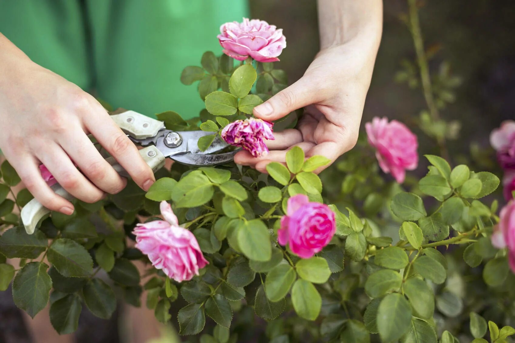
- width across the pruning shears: 58mm
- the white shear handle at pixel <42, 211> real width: 17mm
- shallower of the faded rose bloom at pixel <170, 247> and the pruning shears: the faded rose bloom
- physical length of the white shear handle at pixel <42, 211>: 129mm
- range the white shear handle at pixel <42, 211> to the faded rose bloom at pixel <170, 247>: 135mm
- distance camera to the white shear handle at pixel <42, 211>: 466mm
